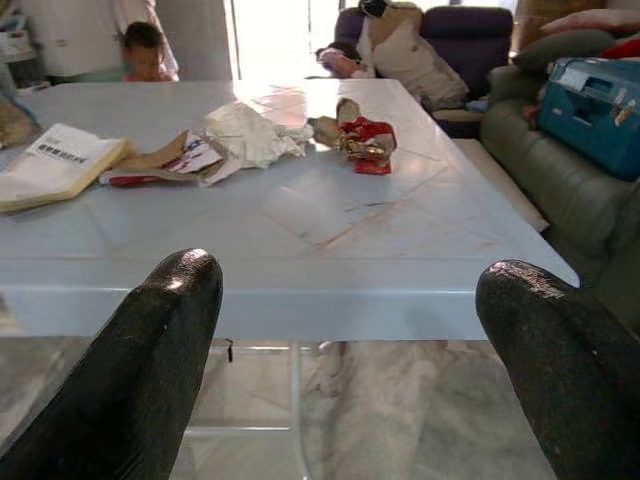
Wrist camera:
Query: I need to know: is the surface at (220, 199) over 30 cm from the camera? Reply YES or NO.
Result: YES.
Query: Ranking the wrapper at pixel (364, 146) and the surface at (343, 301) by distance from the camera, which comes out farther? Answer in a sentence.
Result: Between the wrapper at pixel (364, 146) and the surface at (343, 301), the more distant from the lens is the wrapper at pixel (364, 146).
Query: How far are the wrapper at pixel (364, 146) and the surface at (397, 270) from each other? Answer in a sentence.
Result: The distance of the wrapper at pixel (364, 146) from the surface at (397, 270) is about 16.6 cm.
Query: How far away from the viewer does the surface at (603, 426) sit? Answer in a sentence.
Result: The z-distance from the camera to the surface at (603, 426) is 6.2 cm.
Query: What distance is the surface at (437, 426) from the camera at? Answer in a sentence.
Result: From the lens, the surface at (437, 426) is about 95.4 cm away.
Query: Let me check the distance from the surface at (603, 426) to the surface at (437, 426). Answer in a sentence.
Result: The vector from the surface at (603, 426) to the surface at (437, 426) has a length of 100.8 cm.
